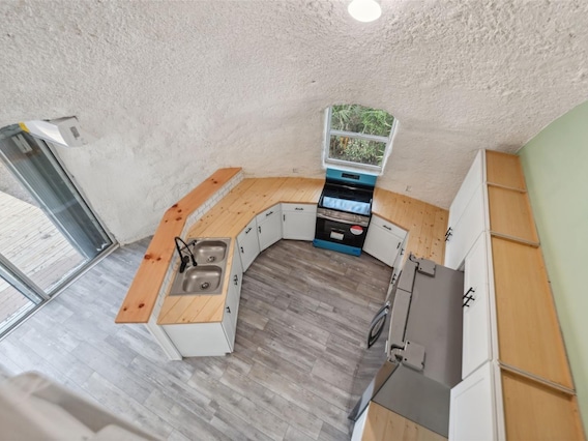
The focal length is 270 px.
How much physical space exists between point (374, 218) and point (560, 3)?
6.57ft

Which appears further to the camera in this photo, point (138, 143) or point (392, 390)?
point (138, 143)

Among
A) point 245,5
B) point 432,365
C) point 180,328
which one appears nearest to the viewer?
point 432,365

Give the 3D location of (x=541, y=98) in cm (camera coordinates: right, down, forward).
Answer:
(171, -84, 185)

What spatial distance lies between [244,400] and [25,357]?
2128 mm

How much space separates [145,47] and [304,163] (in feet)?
6.01

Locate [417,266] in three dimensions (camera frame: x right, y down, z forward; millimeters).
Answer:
(814, 304, 1773)

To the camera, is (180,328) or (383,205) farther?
(383,205)

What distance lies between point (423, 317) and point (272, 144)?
88.3 inches

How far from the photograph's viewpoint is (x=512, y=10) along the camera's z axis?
4.97ft

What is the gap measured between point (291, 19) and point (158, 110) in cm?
136

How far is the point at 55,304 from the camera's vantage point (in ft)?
9.56

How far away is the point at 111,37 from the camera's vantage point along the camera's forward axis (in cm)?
175

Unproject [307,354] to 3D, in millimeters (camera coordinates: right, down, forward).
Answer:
(131, 1258, 2534)

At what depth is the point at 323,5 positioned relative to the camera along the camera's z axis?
1.74 meters

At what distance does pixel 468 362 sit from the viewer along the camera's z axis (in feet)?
4.32

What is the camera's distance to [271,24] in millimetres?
1900

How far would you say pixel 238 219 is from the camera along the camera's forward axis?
9.33ft

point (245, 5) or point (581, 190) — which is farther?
point (245, 5)

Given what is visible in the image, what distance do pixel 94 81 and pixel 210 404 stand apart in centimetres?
266

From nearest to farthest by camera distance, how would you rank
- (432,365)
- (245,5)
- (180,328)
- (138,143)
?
(432,365) → (245,5) → (180,328) → (138,143)

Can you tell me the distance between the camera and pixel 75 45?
5.57 ft

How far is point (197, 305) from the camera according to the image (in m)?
2.16
